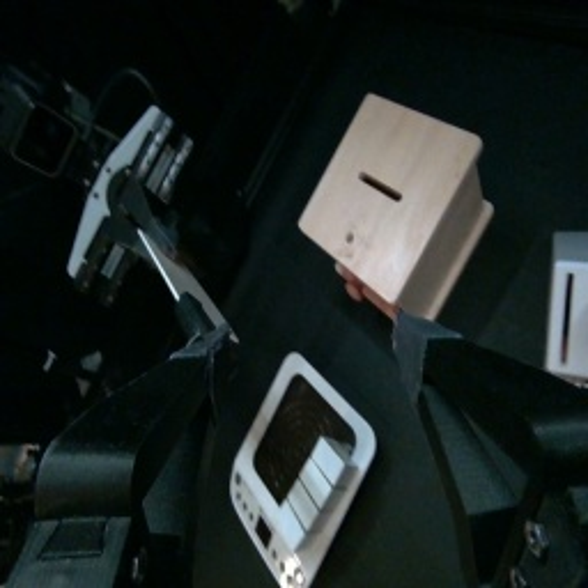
what is distance of the spot at (550, 465) to the camera
In centimetres, please. Tell me briefly. Approximately 7.1 cm.
What's the distance to the spot at (561, 311) from the camera position? In centimetres, please. Tell me briefly. Roughly 35.3 cm from the viewpoint.
Which lies at a shorter distance from the camera: the spot at (253, 350) or the spot at (145, 547)? Tell me briefly. the spot at (145, 547)
Estimate depth: the spot at (262, 483). In centimetres, please. Tell me briefly. Somewhere near 48.2 cm.
What's the range from the camera to the spot at (99, 428)? In centimetres, please. Answer in a sentence. It's roughly 7.7 cm from the lens.
How far does the camera sit from the spot at (343, 28)? In centimetres, please. Tell me briefly. About 70.0 cm.
I need the actual distance from the spot at (99, 428) to the spot at (253, 350), not the on-screen one. In centimetres, please. Tell me briefly. approx 51.5 cm
In three-dimensional space, how far apart are the spot at (262, 483) and the spot at (343, 28)? In centimetres, please. Answer in a sentence. The distance is about 63.3 cm.
